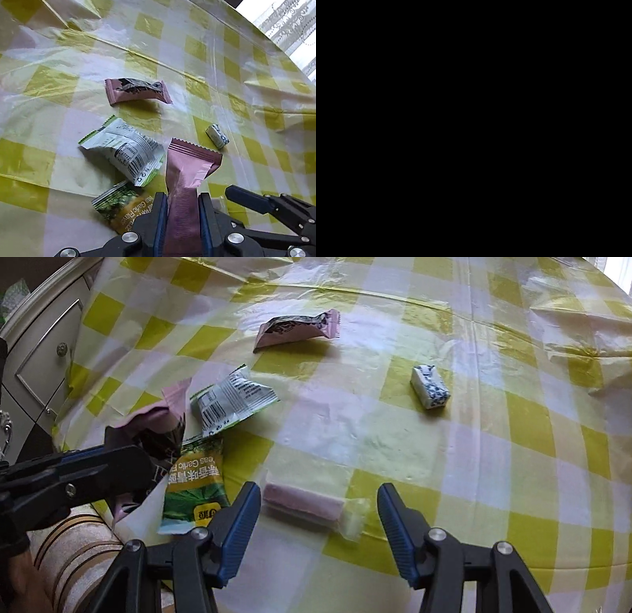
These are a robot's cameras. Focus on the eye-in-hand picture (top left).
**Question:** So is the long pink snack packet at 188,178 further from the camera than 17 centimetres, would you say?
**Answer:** No.

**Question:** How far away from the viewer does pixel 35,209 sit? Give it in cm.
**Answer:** I'd estimate 12.5 centimetres.

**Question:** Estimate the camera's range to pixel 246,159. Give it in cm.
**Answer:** I'd estimate 30.8 centimetres.

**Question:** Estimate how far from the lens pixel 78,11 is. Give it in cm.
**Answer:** 28.5 centimetres, roughly.

